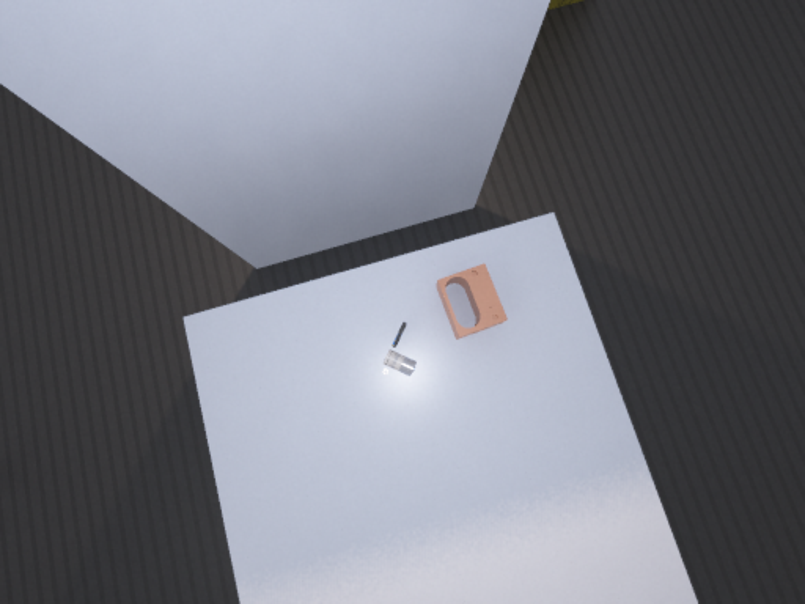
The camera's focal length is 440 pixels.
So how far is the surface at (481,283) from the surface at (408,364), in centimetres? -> 21.5 cm.
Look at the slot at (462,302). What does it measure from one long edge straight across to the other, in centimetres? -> 4.8 cm.
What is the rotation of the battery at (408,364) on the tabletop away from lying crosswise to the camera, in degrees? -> 25°.
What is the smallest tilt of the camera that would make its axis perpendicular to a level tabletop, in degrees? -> 10°.
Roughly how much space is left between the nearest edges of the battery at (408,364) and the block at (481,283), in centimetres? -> 9.3 cm.
